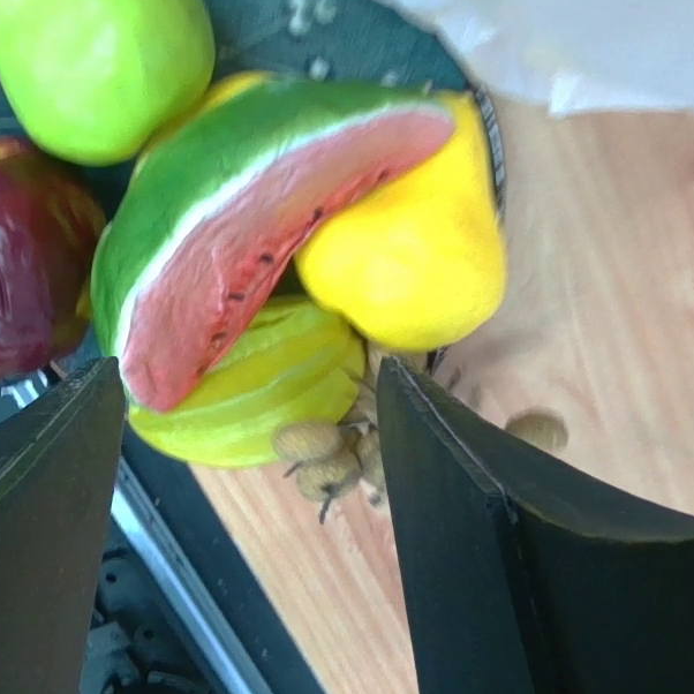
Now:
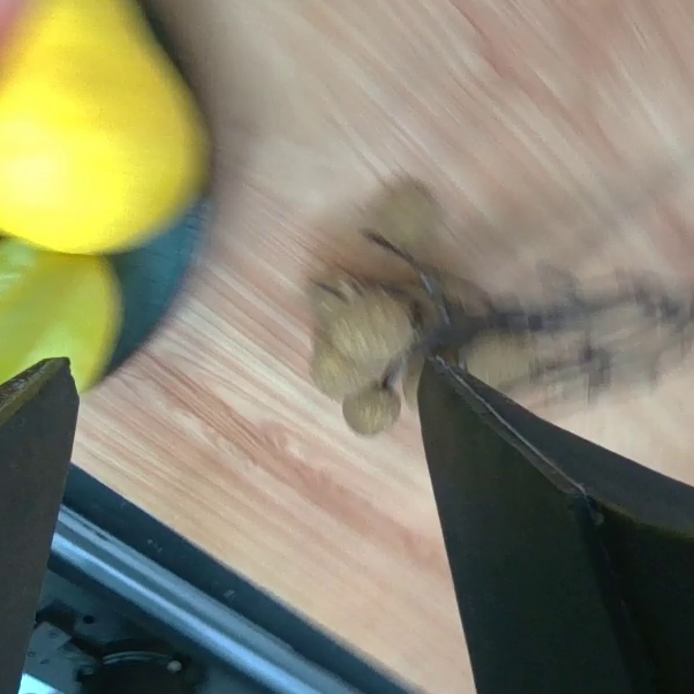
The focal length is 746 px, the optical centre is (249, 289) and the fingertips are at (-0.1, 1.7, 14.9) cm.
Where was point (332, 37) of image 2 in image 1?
[596, 239]
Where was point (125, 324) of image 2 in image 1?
[346, 416]
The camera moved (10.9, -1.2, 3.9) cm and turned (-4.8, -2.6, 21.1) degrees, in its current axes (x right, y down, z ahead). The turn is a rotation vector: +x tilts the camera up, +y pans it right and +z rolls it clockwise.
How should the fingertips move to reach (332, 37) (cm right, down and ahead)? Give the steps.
In image 1: (596, 239)
Lens distortion: small
Corrected for the turn = (596, 239) rotated by (4.8, 2.6, -21.1) degrees = (589, 42)
Parallax in x = 589 - 332 = 257 px
Pixels from centre = 589 - 249 = 340 px
Depth = (focal length * move right - pixels from centre * move ahead) / parallax = (746 * 10.9 - 340 * 3.9) / 257 = (8131.4 - 1326) / 257 = 6805.4 / 257 = 26.5 cm
Right of the camera = (x - centre x) * depth / focal length = (332 - 249) * 26.5 / 746 = 2.9 cm
Down from the camera = (y - centre y) * depth / focal length = (37 - 289) * 26.5 / 746 = -9.0 cm
From the fingertips = (right, down, depth) - fingertips = (2.9, -9.0, 26.5) - (-0.1, 1.7, 14.9) = (3.0, -10.7, 11.6) cm
Would closing now pinch that exact spot? no
